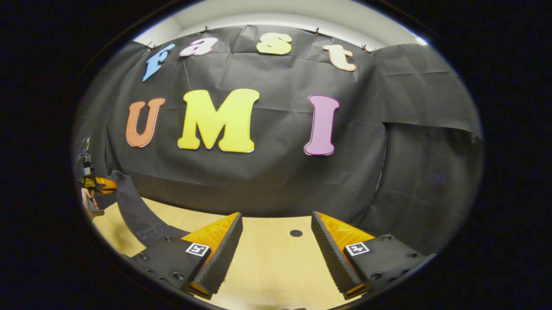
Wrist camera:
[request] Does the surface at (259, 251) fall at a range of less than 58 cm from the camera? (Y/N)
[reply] Y
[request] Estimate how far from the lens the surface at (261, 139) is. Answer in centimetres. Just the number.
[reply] 59.0
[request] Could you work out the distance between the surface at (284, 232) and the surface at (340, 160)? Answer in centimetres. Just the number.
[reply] 49.7
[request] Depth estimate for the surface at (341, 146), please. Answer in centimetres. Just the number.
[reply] 66.9
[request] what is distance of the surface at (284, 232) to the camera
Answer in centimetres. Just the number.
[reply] 53.3
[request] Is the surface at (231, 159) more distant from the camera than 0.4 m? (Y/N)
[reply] Y
